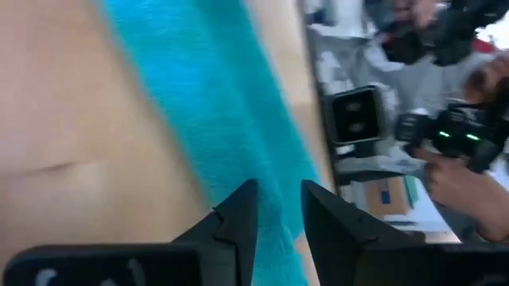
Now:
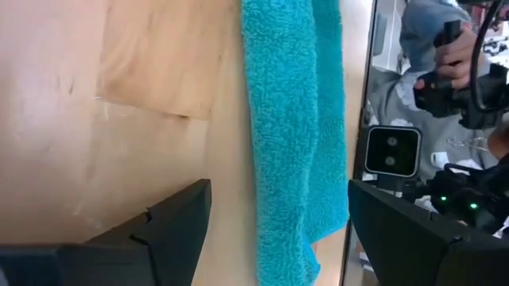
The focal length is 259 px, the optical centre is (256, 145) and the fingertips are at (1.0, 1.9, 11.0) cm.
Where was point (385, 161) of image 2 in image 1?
[349, 130]
